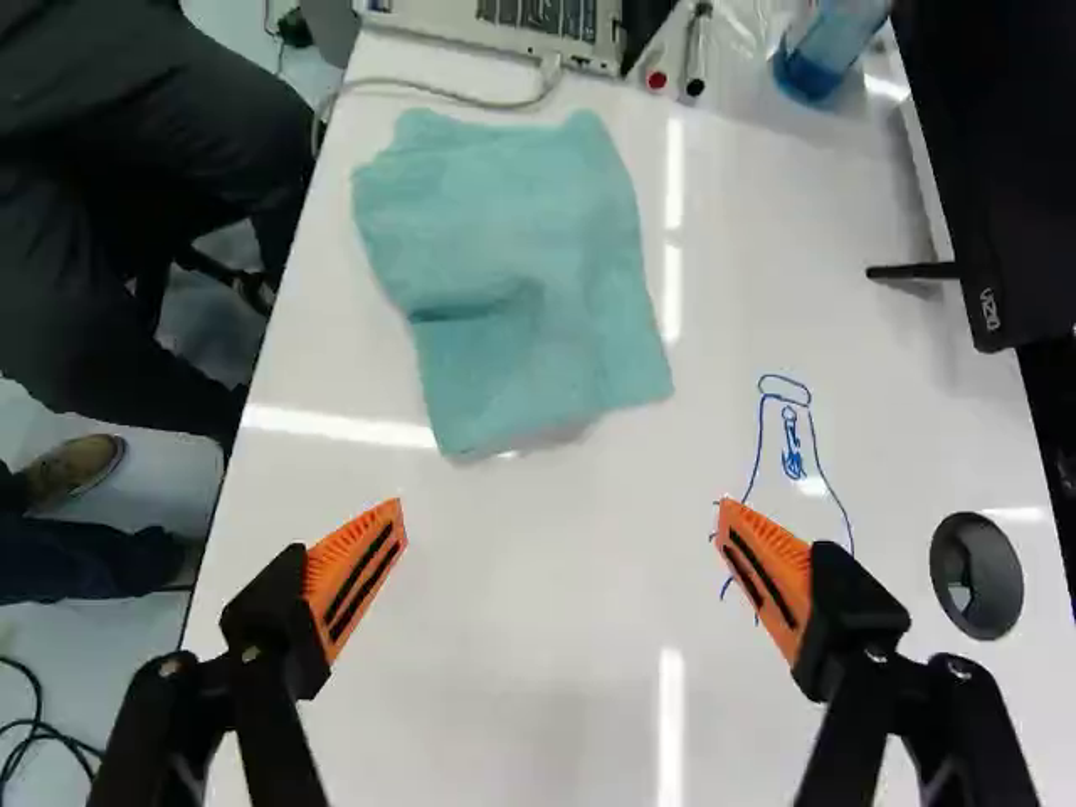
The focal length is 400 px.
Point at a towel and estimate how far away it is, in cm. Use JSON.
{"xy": [515, 278], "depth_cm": 24.1}
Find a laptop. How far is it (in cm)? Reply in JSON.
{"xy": [503, 27], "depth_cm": 33.1}
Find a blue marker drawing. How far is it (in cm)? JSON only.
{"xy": [794, 446], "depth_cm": 28.9}
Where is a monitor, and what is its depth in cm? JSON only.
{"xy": [991, 152], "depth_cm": 28.9}
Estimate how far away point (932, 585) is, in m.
0.279
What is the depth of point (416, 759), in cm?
20.2
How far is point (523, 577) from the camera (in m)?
0.234
